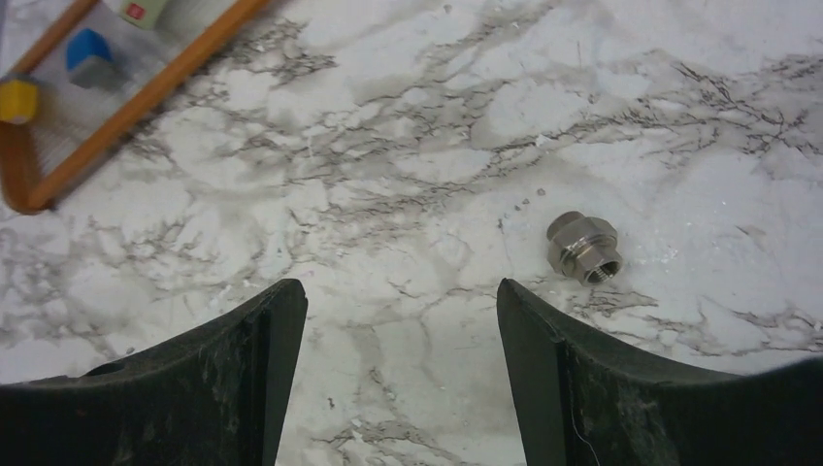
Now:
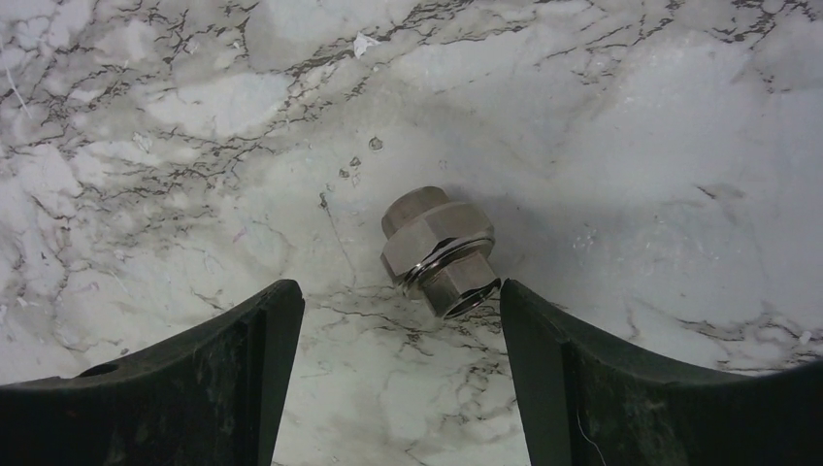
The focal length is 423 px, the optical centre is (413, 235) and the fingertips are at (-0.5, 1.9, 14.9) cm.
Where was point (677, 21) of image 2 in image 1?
[718, 142]
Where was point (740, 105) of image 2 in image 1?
[756, 184]
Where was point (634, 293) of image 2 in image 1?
[701, 292]
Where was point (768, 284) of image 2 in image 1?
[787, 289]
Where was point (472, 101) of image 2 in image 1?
[602, 173]
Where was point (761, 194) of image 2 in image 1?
[775, 233]
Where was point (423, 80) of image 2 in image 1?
[574, 160]
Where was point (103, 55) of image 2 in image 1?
[376, 133]
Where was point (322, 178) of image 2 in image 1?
[502, 210]
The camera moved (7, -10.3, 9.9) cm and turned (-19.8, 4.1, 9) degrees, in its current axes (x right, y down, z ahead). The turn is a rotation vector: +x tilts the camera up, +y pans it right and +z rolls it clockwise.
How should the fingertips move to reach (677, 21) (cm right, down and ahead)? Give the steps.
Match in image 1: (718, 142)
Lens distortion: small
With the camera's turn undone = (718, 142) rotated by (19.8, -4.1, -9) degrees = (689, -75)
Parallax in y = -75 - 21 = -96 px
Pixels from centre = -75 - 235 = -310 px
Depth = (focal length × move down - pixels from centre × move ahead) / parallax = (423 × (-10.3) - (-310) × 9.9) / (-96) = (-4356.9 - (-3069)) / (-96) = -1287.9 / (-96) = 13.4 cm
Right of the camera ≈ 8.5 cm
Down from the camera ≈ -6.9 cm
From the fingertips = (right, down, depth) - fingertips = (8.5, -6.9, 13.4) - (-0.5, 1.9, 14.9) = (9.0, -8.8, -1.5) cm
Would the fingertips close on that exact spot? no
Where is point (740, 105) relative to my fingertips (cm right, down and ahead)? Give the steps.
Match in image 1: (756, 184)
Lens distortion: small
With the camera's turn undone = (756, 184) rotated by (19.8, -4.1, -9) degrees = (724, -27)
Parallax in y = -27 - 105 = -132 px
Pixels from centre = -27 - 235 = -262 px
Depth = (focal length × move down - pixels from centre × move ahead) / parallax = (423 × (-10.3) - (-262) × 9.9) / (-132) = (-4356.9 - (-2593.8)) / (-132) = -1763.1 / (-132) = 13.4 cm
Right of the camera ≈ 10.5 cm
Down from the camera ≈ -4.2 cm
From the fingertips = (right, down, depth) - fingertips = (10.5, -4.2, 13.4) - (-0.5, 1.9, 14.9) = (11.0, -6.1, -1.5) cm
Would the fingertips close on that exact spot? no
